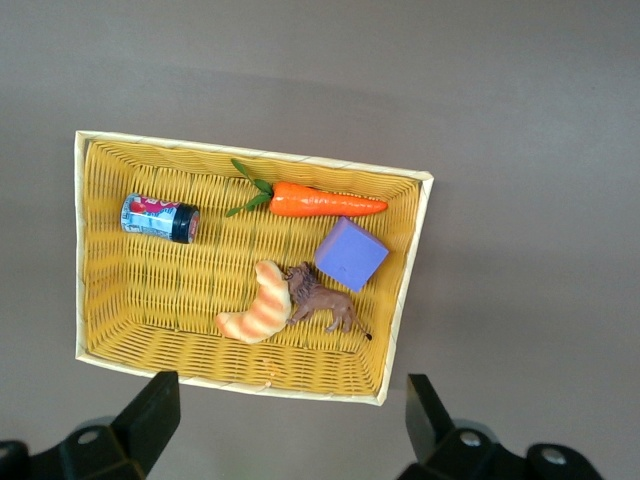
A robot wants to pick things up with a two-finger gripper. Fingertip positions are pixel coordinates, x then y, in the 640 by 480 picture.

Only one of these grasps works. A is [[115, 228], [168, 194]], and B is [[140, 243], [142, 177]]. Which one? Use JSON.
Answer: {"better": "B", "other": "slips"}

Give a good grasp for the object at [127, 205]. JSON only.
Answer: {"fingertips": [[162, 241], [168, 191]]}

